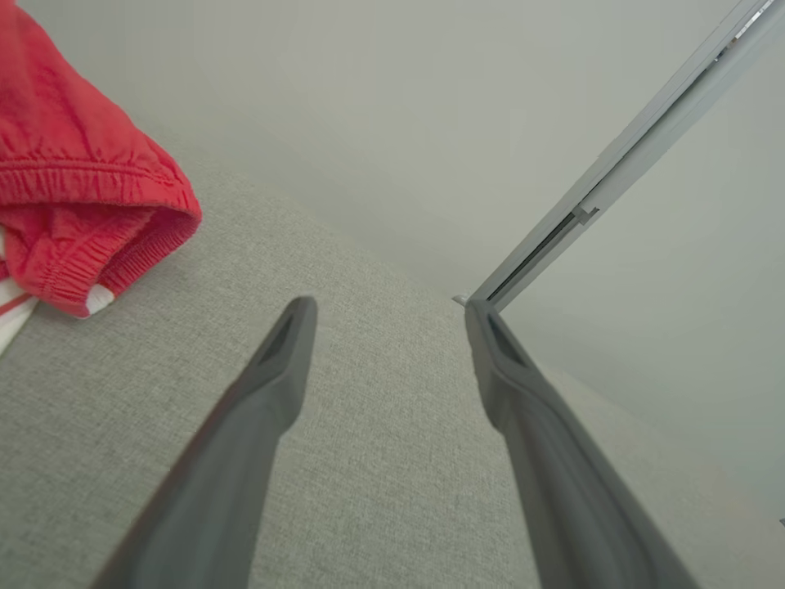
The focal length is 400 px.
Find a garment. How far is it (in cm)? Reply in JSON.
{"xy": [15, 150], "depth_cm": 14.5}
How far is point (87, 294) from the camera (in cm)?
17.7
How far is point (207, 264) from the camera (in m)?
0.263
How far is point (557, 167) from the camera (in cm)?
62.8
